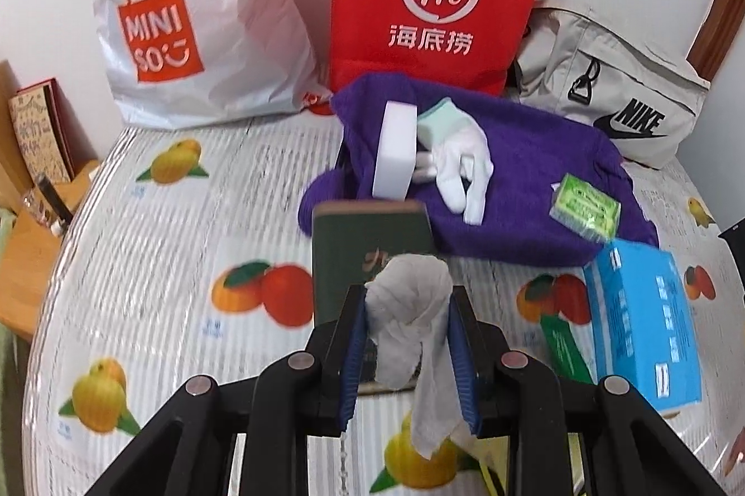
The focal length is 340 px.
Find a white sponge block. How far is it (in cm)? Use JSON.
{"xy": [394, 145], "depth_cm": 28.1}
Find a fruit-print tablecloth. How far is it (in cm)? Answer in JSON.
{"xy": [149, 267], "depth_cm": 22.6}
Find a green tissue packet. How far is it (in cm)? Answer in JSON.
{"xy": [585, 205], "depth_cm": 31.7}
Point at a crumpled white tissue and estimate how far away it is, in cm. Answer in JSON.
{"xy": [411, 356], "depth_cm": 11.1}
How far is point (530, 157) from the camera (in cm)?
38.9
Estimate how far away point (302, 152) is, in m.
0.335
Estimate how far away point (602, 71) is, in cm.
36.5
